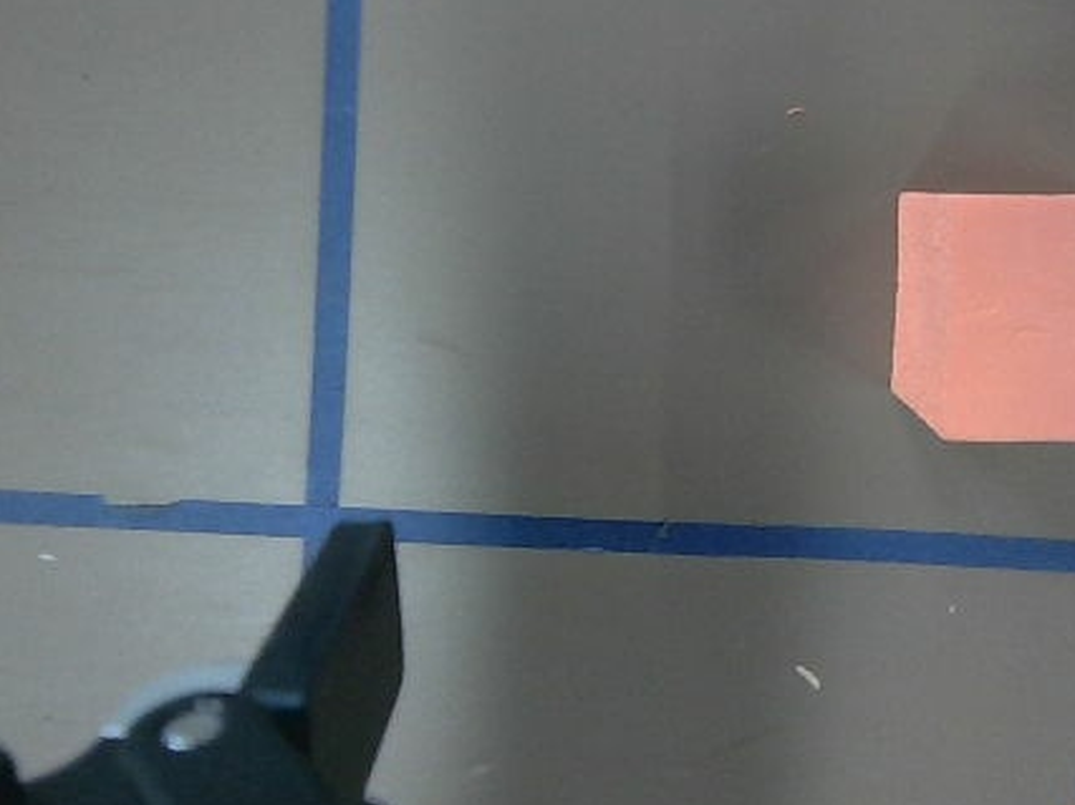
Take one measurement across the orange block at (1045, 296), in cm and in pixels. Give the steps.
True size ≈ 6.0 cm
Edges: (1044, 441), (1047, 196)
Size in pixels = sqrt((1047 - 1044)^2 + (441 - 196)^2) = 245 px
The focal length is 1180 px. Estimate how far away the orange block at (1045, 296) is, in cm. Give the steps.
Distance from the camera = focal length * true size / size in pixels = 1180 * 6.0 / 245 = 28.9 cm
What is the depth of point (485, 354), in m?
0.35
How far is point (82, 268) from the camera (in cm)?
34.2
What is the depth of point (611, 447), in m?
0.35
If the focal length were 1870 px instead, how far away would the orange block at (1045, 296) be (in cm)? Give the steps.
Distance from the camera = focal length * true size / size in pixels = 1870 * 6.0 / 245 = 45.8 cm
